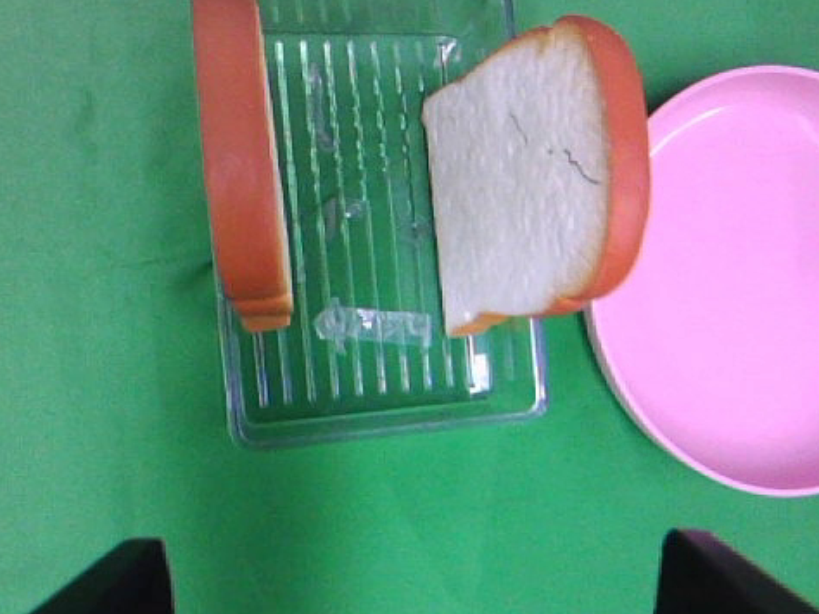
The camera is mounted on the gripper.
One statement says the plate @ (773, 339) is right of the image centre; another says it is left. Which should be rejected, the second or the first?
Answer:
the second
When the plate @ (773, 339) is dragged toward the photo's centre, which side of it leads, left or right?
Answer:
left
